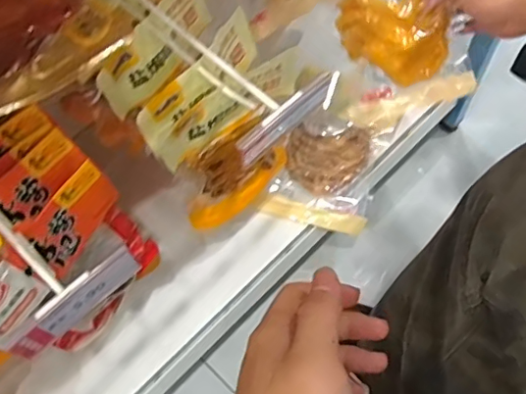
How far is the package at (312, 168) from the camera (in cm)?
77.8
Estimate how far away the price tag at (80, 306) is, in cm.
38.6
